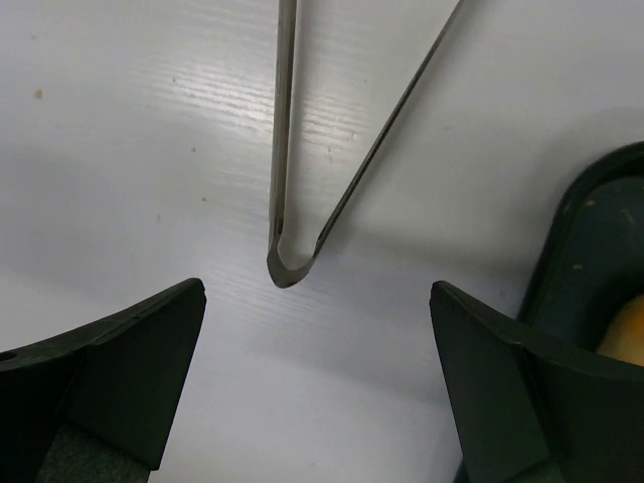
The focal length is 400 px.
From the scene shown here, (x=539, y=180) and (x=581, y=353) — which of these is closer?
(x=581, y=353)

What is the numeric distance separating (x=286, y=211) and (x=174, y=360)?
0.100 m

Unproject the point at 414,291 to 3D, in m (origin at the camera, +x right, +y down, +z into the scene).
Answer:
(0.043, 0.027, 0.204)

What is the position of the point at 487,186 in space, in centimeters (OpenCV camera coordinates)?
(7.5, -2.5, 18.8)

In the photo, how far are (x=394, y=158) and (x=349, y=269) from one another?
2.38 inches

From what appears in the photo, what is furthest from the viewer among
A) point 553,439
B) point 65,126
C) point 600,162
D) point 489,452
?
point 65,126

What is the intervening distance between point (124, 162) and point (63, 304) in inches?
3.89

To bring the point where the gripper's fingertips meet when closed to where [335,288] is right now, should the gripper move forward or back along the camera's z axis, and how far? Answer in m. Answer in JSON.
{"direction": "forward", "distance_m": 0.061}

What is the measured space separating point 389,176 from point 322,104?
0.157ft

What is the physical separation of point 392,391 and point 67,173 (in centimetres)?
21.7

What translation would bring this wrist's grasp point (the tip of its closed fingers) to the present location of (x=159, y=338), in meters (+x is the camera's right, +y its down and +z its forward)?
(-0.043, 0.010, -0.037)

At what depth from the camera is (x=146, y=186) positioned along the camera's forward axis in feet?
0.697

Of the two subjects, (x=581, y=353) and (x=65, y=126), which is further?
(x=65, y=126)

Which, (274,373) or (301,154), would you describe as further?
(274,373)

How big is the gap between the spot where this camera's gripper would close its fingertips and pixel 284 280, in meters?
0.066

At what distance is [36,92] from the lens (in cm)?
20.9

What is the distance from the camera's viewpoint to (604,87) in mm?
172

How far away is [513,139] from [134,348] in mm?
174

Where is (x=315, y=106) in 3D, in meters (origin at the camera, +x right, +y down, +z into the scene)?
(-0.008, -0.064, 0.191)

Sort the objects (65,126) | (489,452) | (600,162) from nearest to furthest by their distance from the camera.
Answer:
(489,452) → (600,162) → (65,126)

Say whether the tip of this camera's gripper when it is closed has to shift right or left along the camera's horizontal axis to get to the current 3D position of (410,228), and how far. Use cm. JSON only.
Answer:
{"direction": "right", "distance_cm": 4.5}

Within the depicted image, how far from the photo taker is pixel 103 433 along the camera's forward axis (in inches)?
3.36

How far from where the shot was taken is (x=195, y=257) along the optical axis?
217 mm

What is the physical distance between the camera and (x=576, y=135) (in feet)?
0.582

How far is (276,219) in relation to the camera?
0.676ft

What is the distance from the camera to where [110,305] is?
0.762 ft

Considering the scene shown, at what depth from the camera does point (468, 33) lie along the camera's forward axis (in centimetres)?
17.5
